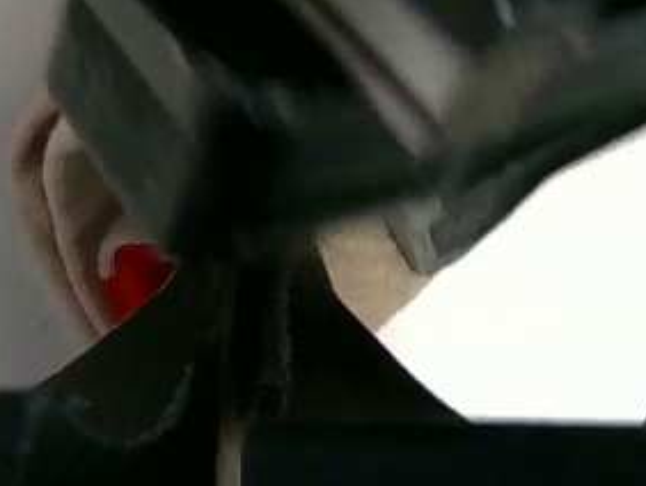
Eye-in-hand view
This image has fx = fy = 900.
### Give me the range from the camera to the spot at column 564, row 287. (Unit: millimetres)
About 240 millimetres

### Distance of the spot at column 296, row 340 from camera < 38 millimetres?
No

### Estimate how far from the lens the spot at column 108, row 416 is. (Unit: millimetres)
About 72 millimetres

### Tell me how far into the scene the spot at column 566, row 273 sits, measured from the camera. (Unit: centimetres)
About 24.1 centimetres

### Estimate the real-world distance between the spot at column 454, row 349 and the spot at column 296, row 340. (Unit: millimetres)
About 130 millimetres

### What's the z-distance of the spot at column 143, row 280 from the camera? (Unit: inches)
About 5.8 inches

